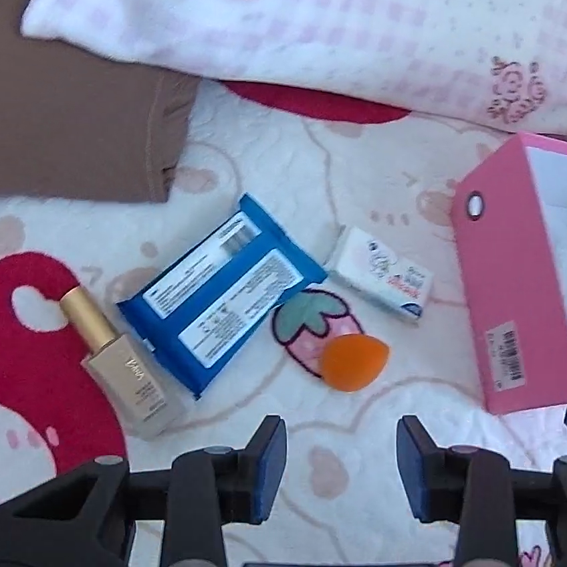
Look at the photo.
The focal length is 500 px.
Prompt: If a hook dragged the pink-checked pillow @ (399, 12) horizontally until it reached the nearer side edge of the picture, would it move right or left?
Response: Right.

Prompt: To separate the orange teardrop makeup sponge from the gold-capped beige foundation bottle @ (125, 360) by inserting the gripper between them, on which side of the orange teardrop makeup sponge does it enter in the image, left or right?
Response: Left.

Prompt: If you average the pixel positions of the gold-capped beige foundation bottle @ (125, 360) and the blue wipes packet @ (218, 293), is the result to the left or right of the gold-capped beige foundation bottle @ (125, 360)?
Response: Right.

Prompt: If a vertical line is drawn on the image halfway between the blue wipes packet @ (218, 293) and the orange teardrop makeup sponge, is the blue wipes packet @ (218, 293) to its right or left?
Response: Left.

